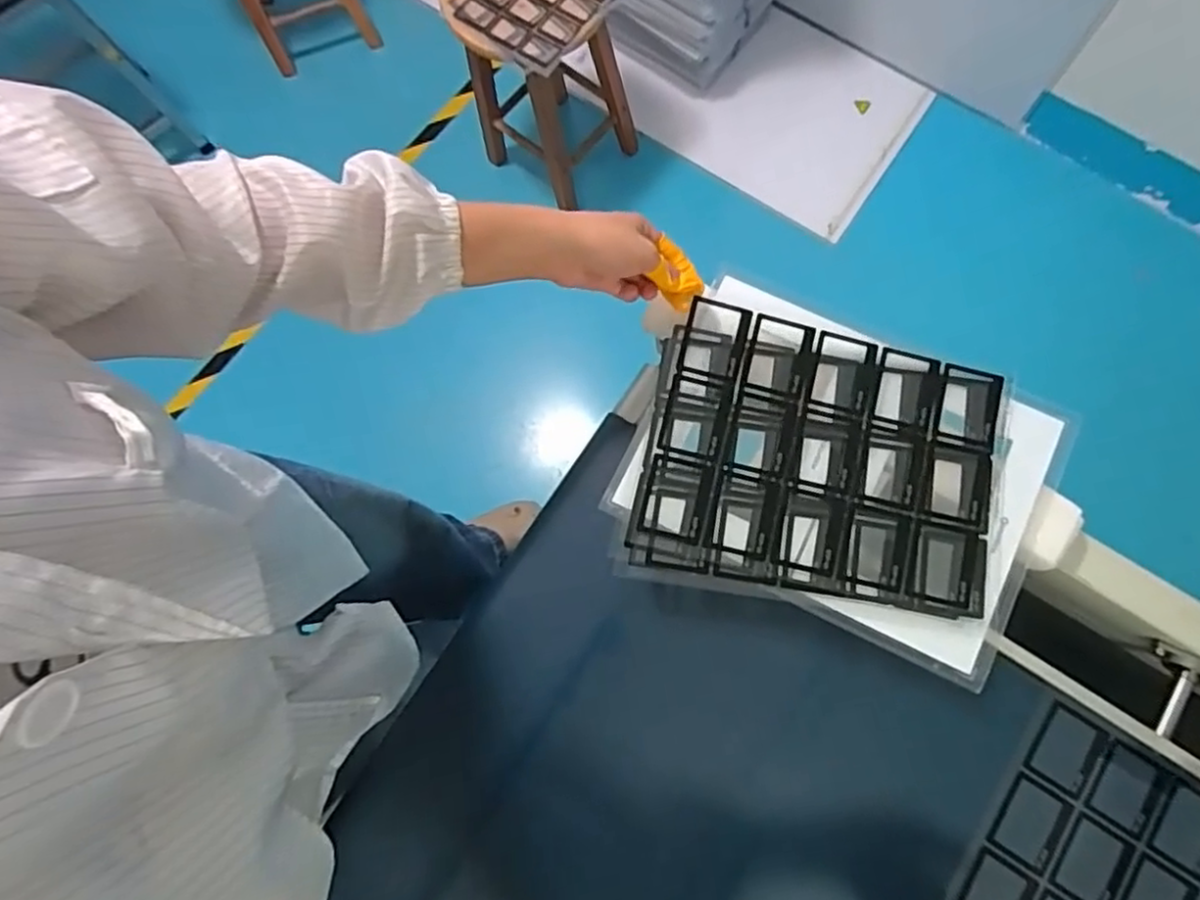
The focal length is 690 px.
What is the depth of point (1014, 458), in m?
0.537
